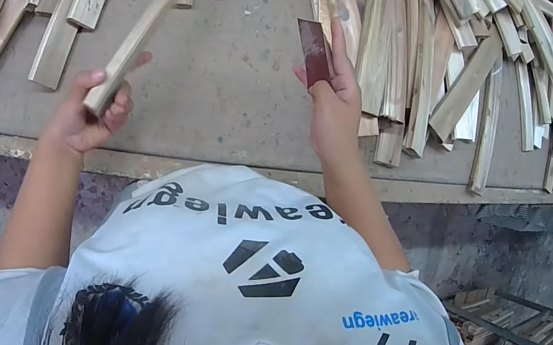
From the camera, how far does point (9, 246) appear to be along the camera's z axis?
0.289 m

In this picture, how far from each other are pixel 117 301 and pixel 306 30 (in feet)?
1.116

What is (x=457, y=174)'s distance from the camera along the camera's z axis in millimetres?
660

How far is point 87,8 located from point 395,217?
61.07 inches

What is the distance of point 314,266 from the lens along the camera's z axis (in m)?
0.258

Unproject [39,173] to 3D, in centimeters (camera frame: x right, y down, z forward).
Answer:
(-26.5, 0.7, 31.4)

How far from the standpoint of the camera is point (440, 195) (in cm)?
65.4

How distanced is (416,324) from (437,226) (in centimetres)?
169.2

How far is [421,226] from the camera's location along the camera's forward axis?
1667mm

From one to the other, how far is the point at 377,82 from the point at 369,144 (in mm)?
124

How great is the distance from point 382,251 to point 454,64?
1.421 feet

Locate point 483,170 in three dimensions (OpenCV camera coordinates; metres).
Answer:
(0.479, 0.011, 0.663)

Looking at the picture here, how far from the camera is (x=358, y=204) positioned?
38.6 centimetres

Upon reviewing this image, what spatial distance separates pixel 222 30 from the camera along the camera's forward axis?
1.630ft

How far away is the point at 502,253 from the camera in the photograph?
7.210 ft

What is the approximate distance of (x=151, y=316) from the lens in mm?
185

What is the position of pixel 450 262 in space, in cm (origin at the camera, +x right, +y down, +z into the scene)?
(109.4, 55.8, 182.4)
